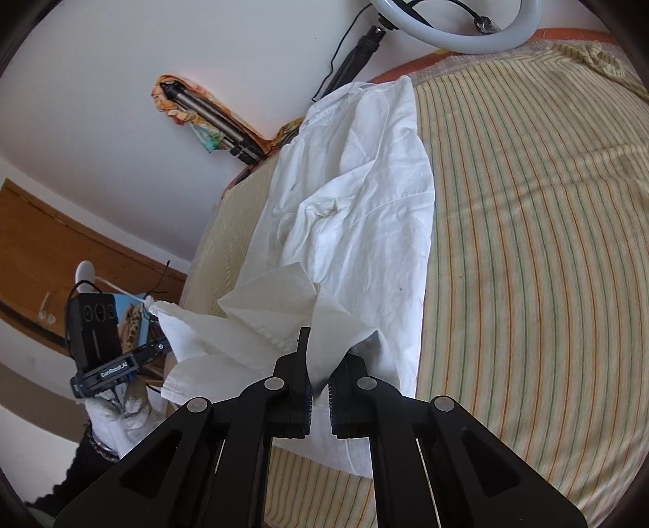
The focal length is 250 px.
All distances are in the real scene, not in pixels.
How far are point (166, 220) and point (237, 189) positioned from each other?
784mm

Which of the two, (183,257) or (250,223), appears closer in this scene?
(250,223)

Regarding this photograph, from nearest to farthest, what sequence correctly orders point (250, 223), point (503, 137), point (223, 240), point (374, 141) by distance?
point (503, 137) < point (374, 141) < point (250, 223) < point (223, 240)

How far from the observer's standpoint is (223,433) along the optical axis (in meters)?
0.063

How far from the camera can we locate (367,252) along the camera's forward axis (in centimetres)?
17.6

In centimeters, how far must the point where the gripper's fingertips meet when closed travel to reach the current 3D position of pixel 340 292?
6.3

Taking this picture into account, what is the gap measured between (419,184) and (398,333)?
0.111 meters

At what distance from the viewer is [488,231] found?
129 mm

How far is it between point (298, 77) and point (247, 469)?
0.514 meters

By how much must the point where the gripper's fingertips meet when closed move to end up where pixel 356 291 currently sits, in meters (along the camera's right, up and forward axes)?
(0.025, 0.022, 0.046)

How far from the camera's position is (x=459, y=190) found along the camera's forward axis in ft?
0.504

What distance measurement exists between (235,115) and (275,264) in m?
0.389

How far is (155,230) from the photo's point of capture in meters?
1.232

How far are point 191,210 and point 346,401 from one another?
1.077 meters

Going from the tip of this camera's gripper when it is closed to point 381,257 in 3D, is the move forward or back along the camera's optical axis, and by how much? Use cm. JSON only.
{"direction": "forward", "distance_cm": 3.6}

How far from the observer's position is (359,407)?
0.072 metres

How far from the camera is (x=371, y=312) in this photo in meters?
0.156

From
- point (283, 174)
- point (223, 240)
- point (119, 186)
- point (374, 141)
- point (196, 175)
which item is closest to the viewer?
point (374, 141)

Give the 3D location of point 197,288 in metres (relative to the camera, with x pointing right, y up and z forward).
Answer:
(-0.271, -0.040, 0.503)

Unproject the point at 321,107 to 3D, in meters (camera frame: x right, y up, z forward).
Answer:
(0.003, 0.268, 0.349)

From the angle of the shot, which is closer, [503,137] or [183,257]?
[503,137]

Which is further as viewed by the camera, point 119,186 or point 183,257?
point 183,257

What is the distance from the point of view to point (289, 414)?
69 millimetres

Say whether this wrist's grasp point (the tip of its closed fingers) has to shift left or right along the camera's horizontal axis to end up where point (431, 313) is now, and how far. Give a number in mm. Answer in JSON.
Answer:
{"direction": "right", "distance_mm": 67}

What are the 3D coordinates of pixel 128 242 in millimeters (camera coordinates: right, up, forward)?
(-1349, 197, 1372)

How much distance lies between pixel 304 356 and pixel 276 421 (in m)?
0.032

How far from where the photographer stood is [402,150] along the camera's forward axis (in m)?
0.187
